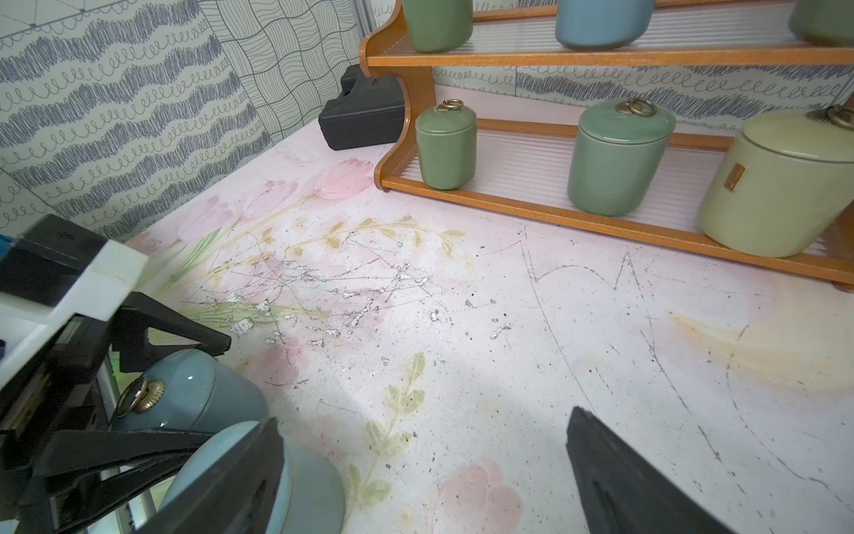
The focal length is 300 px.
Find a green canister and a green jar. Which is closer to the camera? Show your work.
Green canister: pixel (624, 128), depth ≈ 27.0 cm
Green jar: pixel (440, 21), depth ≈ 31.0 cm
Compare the depths: 27.0 < 31.0
Closer: green canister
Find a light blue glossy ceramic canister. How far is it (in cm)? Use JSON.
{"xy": [188, 394], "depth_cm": 21.2}
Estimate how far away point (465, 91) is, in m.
0.63
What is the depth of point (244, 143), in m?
0.63
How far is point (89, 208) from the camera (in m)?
0.49
